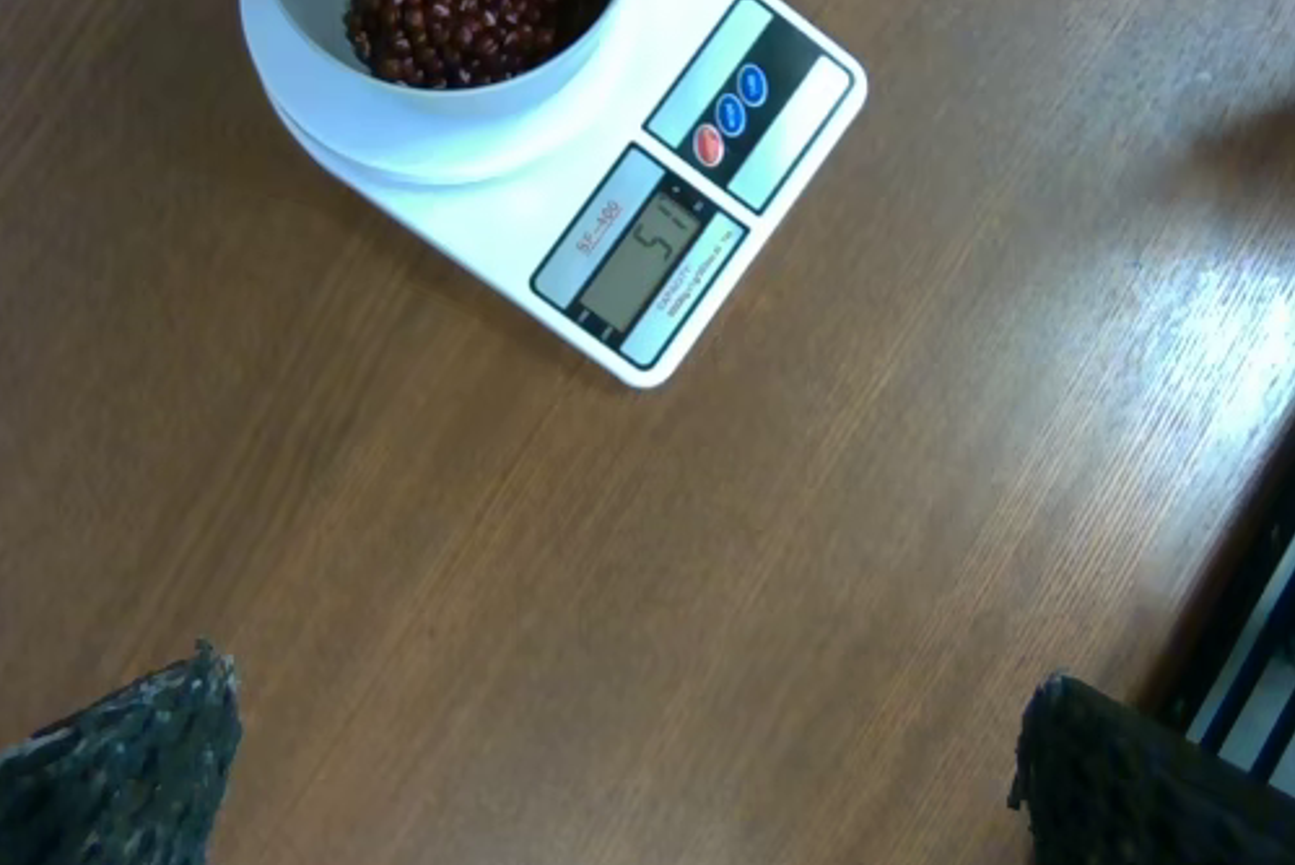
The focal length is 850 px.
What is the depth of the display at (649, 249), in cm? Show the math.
True size ≈ 5.2 cm
Edges: (600, 318), (681, 206)
Size in pixels = √((681 − 600)² + (318 − 206)²) = 138 px
Distance = focal length × true size ÷ size in pixels = 850 × 5.2 ÷ 138 = 32.0 cm
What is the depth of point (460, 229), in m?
0.309
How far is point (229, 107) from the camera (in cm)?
33.9
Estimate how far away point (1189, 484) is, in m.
0.328
